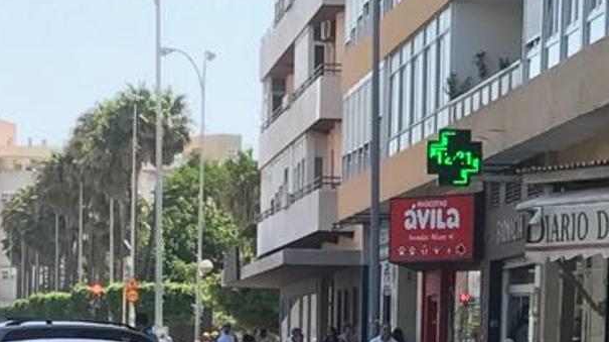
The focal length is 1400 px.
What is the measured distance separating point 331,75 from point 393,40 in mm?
7785

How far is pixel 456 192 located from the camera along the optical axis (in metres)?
28.4

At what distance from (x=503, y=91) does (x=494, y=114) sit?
1.67 ft

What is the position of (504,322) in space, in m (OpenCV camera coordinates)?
(3.89, 2.93, 27.05)

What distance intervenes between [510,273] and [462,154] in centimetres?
777

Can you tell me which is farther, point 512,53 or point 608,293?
point 512,53

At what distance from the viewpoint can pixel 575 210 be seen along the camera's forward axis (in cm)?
880

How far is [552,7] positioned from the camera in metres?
21.4

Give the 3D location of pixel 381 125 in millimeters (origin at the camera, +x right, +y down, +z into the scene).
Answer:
(1737, -1025, 31831)

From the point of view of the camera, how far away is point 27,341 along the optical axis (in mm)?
15583

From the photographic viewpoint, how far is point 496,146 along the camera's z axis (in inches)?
920

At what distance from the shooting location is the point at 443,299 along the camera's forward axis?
105ft

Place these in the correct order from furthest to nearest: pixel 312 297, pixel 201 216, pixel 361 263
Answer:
pixel 201 216, pixel 312 297, pixel 361 263

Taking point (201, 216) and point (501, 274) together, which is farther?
point (201, 216)

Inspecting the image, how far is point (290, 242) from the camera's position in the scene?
144ft

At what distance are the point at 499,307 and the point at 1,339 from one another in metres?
12.2

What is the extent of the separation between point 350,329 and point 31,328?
19027 millimetres

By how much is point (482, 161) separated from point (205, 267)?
54530 millimetres

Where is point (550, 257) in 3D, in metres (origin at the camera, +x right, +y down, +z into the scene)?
(1.59, 0.56, 9.05)

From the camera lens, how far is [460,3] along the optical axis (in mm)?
26576

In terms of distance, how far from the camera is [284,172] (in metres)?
46.7

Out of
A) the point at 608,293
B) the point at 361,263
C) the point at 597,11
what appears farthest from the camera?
the point at 361,263

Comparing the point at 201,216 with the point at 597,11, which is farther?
the point at 201,216
